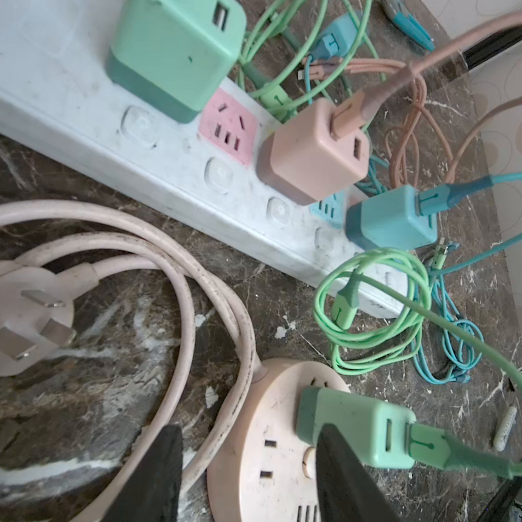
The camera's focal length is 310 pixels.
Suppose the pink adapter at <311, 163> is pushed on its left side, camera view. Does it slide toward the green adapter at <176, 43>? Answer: No.
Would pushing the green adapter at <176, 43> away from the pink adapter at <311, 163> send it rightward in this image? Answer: No.
